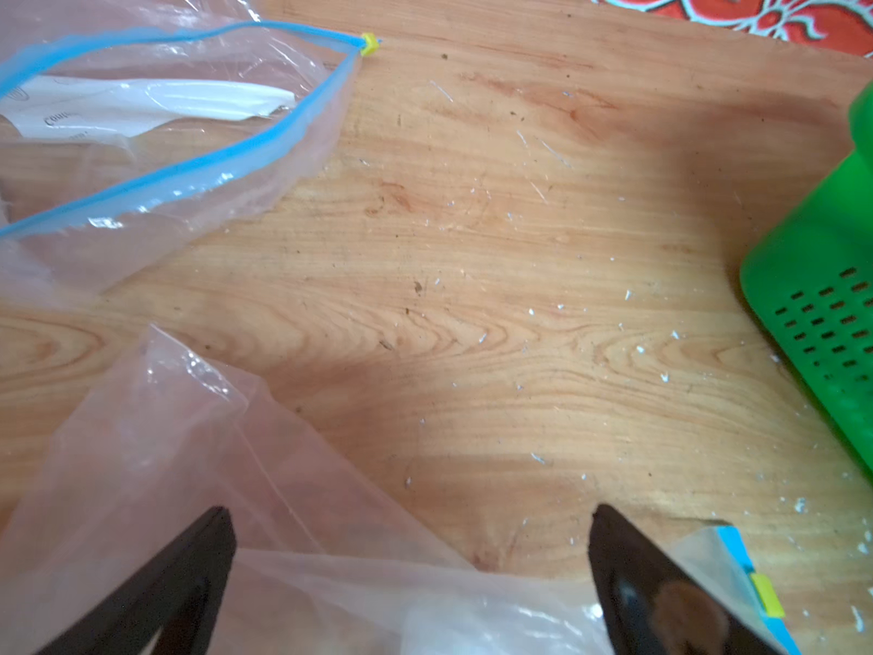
- How far away from the viewer does the bag at x=82, y=130 sit? Give it in inches. Number only.
= 7.7
- From the wrist camera, does the green perforated tray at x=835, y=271 show up left or right of the gripper?
= right
- How far do I need to slide sideways to line up with the bag at x=82, y=130? Give it in inches.
= left: 6.8
- by how far is the bag at x=82, y=130 above or below the gripper axis in the wrist cam image
Give it in inches.
= up: 3.3
